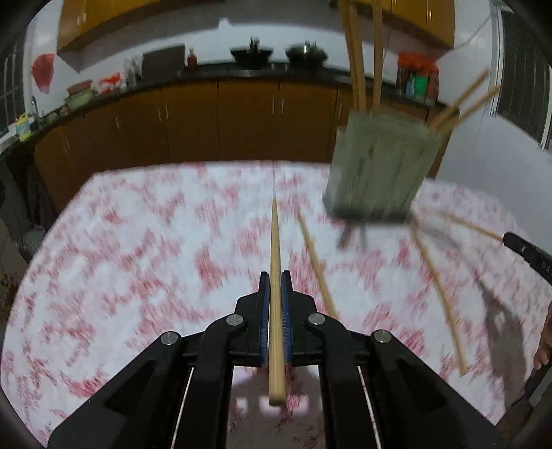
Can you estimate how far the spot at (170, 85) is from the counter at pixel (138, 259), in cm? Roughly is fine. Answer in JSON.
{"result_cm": 133}
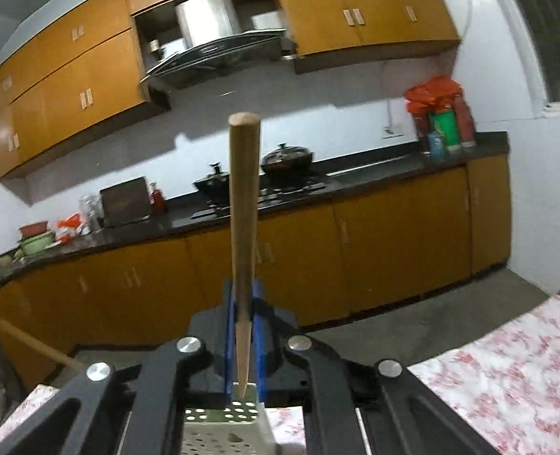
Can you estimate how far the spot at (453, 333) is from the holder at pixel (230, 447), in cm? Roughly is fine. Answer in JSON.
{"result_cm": 136}
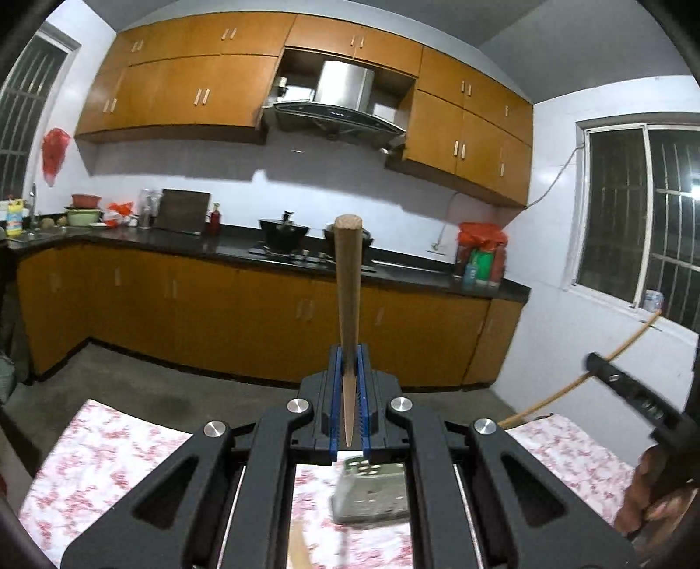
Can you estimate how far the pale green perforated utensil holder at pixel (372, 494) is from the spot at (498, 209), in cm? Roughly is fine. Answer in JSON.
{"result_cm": 245}
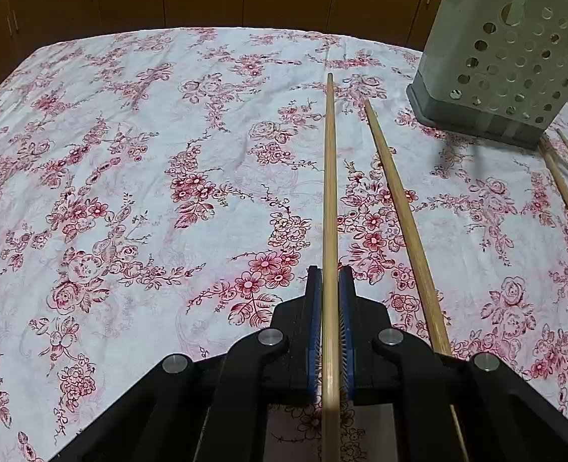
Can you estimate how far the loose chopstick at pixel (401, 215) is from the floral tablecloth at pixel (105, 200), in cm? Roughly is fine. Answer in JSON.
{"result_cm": 16}
